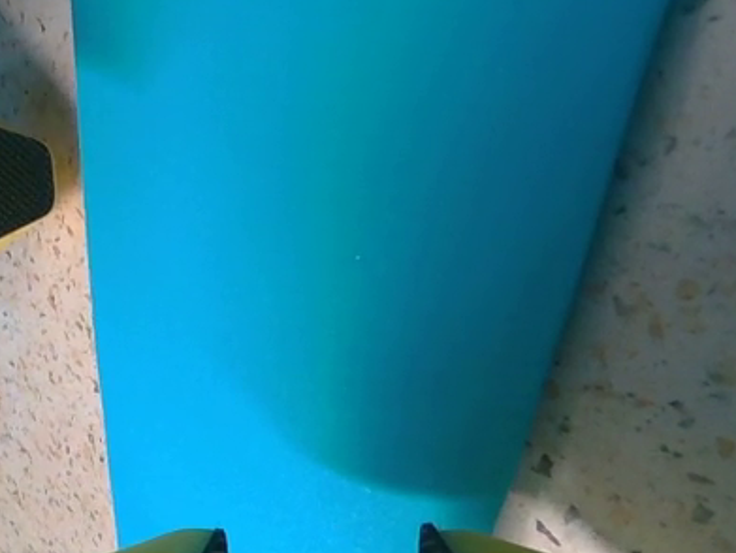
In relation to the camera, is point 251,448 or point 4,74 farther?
point 4,74

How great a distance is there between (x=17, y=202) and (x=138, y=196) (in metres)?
0.03

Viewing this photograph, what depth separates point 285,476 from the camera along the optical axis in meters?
0.13

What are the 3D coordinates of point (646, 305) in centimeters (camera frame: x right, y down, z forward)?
(3.2, 0.3, 8.6)

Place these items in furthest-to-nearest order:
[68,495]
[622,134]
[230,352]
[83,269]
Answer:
[68,495]
[83,269]
[230,352]
[622,134]

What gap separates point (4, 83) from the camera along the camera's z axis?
17.2cm

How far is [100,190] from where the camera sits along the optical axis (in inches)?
5.72

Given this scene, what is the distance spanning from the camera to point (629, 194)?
8.5 cm

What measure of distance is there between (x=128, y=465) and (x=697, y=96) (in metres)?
0.14

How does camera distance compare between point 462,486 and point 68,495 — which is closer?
point 462,486

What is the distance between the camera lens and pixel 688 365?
85mm

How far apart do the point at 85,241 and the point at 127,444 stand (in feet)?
0.15

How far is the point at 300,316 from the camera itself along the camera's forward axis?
0.386ft

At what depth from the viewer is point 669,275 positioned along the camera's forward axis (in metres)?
0.08

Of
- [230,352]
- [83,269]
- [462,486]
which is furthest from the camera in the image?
[83,269]

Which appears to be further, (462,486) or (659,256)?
(462,486)

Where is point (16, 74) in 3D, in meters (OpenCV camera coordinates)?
(-0.082, -0.047, 0.167)

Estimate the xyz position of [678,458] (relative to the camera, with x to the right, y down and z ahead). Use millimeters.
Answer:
(36, 21, 88)

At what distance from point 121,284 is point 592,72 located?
0.338 ft

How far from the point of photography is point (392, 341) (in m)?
0.11

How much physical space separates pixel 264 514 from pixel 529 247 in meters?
0.08

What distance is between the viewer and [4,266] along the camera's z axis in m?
0.20
